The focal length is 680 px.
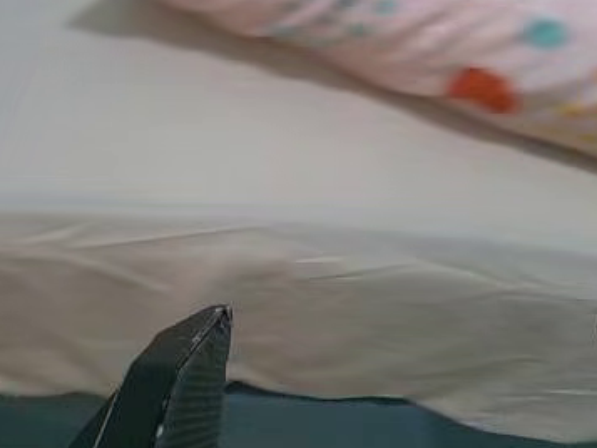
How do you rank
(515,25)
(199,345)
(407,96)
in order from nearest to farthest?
(199,345) < (515,25) < (407,96)

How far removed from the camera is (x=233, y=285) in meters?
0.545

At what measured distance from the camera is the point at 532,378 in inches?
24.11

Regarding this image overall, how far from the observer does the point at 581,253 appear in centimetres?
52.2

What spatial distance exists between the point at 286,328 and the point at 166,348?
0.493 m

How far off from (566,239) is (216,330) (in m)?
0.477

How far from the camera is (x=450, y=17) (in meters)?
0.513

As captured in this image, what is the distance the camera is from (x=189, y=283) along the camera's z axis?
547 millimetres

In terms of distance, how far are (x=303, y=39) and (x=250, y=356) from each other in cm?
27.6

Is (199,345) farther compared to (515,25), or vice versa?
(515,25)

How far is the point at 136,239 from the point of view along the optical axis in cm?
53.5

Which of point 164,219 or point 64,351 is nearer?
point 164,219

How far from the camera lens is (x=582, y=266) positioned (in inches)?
20.63

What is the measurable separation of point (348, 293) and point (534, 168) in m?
0.188

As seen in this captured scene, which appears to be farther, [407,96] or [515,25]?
[407,96]

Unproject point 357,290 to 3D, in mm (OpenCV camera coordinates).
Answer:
(46, 52, 539)

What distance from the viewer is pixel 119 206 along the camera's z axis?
0.539 metres

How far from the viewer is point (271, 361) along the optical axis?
61.5 centimetres

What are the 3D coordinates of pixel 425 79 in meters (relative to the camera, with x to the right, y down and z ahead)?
(0.101, -0.115, 0.541)

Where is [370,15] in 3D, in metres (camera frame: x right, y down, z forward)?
(0.056, -0.161, 0.529)

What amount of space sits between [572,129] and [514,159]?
55 millimetres

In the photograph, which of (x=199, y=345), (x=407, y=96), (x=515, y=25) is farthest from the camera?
(x=407, y=96)

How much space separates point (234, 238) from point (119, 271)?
0.316 feet
